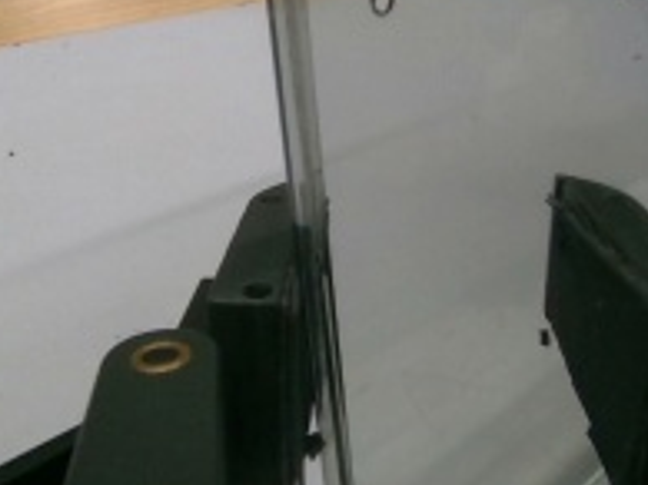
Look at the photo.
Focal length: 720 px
**Question:** quick q: the spot at x=460, y=227 farther from cam than the spot at x=191, y=88? (Y/N)
**Answer:** N.

**Question:** Depth to the lid near x=523, y=131, please. (Unit: centimeters)
**Answer:** 11.1 centimeters.

**Question:** ok so the spot at x=247, y=28 and the spot at x=466, y=167, which one is further away from the camera in this shot
**Answer:** The spot at x=247, y=28.

